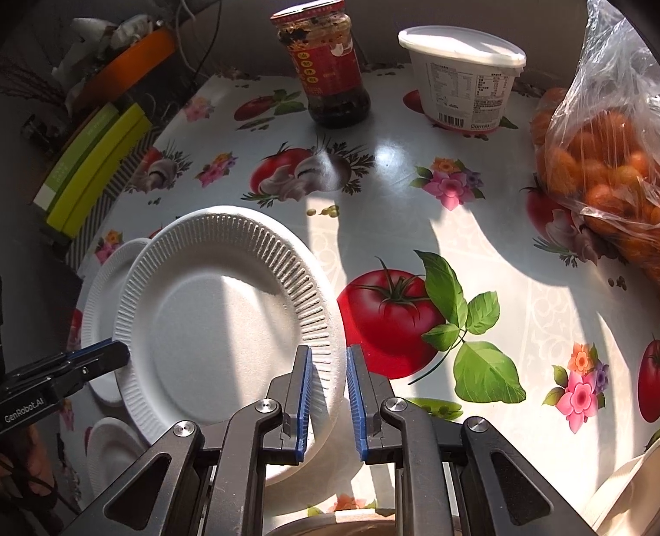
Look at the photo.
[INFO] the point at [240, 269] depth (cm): 15.1
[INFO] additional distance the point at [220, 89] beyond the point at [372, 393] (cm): 27.5
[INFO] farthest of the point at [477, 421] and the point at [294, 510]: point at [294, 510]
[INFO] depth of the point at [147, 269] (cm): 15.9
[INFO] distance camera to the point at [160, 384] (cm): 14.5
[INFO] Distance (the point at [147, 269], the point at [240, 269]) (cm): 7.8
